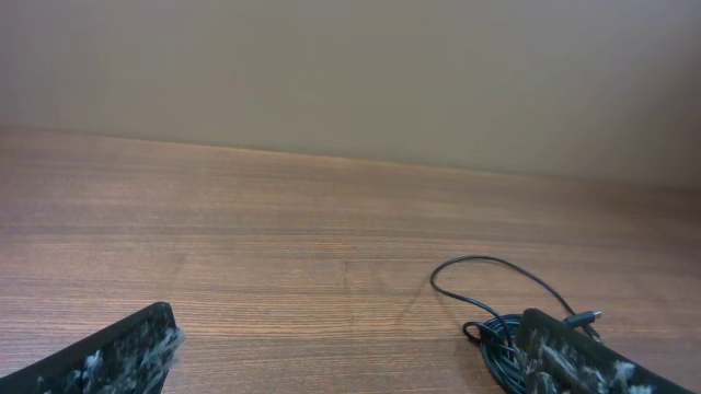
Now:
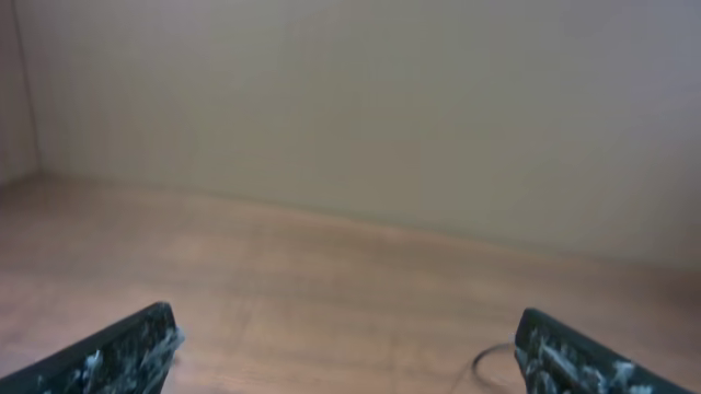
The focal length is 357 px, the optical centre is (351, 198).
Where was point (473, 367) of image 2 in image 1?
[431, 281]
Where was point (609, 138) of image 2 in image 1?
[550, 49]
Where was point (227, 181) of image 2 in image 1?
[146, 121]
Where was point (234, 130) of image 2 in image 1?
[146, 58]
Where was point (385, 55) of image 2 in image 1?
out of view
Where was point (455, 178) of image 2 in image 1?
[400, 101]
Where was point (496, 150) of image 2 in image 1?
[441, 67]
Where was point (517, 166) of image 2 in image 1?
[462, 84]
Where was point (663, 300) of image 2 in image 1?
[597, 206]
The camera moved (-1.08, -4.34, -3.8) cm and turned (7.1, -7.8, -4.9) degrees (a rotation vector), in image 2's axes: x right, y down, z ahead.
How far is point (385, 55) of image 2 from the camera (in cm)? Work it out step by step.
Same point in image 1: out of view, so can't triangulate
Estimated depth ≈ 56.3 cm
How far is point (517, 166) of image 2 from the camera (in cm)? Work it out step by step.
Same point in image 1: (462, 84)
Lens distortion: small
Corrected for the turn = (462, 84) rotated by (-7.1, 7.8, 4.9) degrees = (522, 138)
Disparity in y = 138 - 166 = -28 px
Pixels from centre = 138 - 198 = -60 px
Depth = (focal length * move down - pixels from centre * move ahead) / disparity = (357 * (-4.34) - (-60) * (-3.8)) / (-28) = (-1549.38 - 228) / (-28) = -1777.38 / (-28) = 63.5 cm
